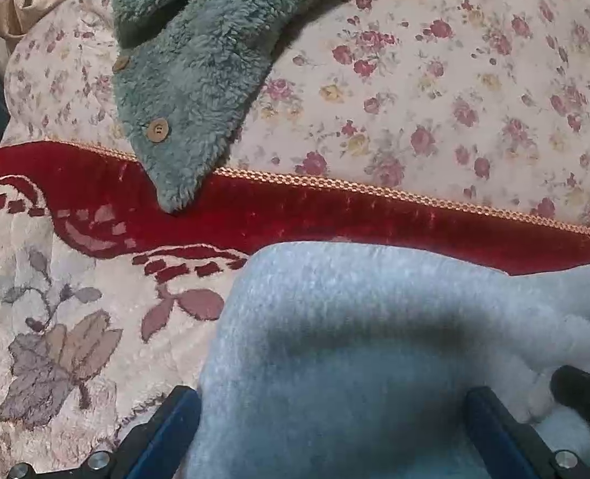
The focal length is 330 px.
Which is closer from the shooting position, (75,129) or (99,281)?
(99,281)

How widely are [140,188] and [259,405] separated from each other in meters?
0.321

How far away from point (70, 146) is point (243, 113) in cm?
25.7

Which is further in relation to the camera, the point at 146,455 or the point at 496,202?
the point at 496,202

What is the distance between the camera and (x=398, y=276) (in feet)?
0.402

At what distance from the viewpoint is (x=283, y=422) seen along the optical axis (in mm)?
89

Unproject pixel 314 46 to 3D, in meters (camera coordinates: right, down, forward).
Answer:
(0.015, -0.221, 0.331)

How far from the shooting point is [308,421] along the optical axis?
8.8 cm

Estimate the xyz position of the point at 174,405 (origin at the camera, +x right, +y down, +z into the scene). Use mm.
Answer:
(-38, 49, 87)

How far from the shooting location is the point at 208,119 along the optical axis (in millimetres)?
317

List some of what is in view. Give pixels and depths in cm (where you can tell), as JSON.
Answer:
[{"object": "red velvet band", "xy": [336, 213]}, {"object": "large rose-print cushion", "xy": [470, 84], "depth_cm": 29.5}]

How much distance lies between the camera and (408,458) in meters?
0.081

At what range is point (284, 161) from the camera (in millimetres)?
337

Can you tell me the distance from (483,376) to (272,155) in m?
0.291

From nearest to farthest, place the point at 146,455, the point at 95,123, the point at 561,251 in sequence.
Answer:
the point at 146,455 → the point at 561,251 → the point at 95,123

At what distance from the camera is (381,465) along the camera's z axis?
80 mm

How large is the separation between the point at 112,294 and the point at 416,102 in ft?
1.138

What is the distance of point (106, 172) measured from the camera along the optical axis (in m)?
0.352
